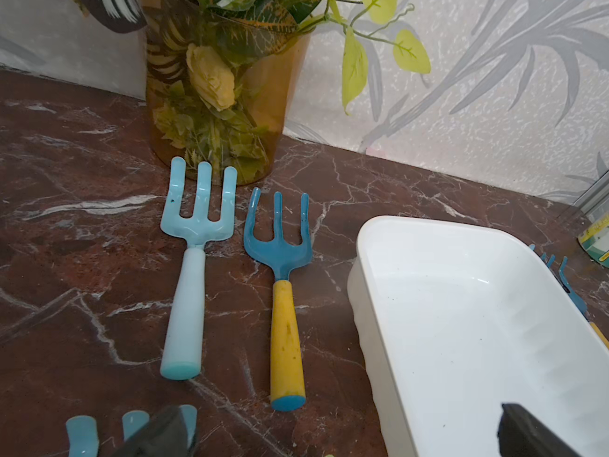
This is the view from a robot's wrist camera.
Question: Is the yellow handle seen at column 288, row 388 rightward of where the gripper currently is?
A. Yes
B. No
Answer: B. No

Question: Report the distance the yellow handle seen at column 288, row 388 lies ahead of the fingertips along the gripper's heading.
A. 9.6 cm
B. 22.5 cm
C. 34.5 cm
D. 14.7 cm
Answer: A. 9.6 cm

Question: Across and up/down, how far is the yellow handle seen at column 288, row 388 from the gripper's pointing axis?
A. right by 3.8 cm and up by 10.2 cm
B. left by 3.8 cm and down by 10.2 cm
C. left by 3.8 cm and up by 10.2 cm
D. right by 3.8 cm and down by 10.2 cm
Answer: B. left by 3.8 cm and down by 10.2 cm

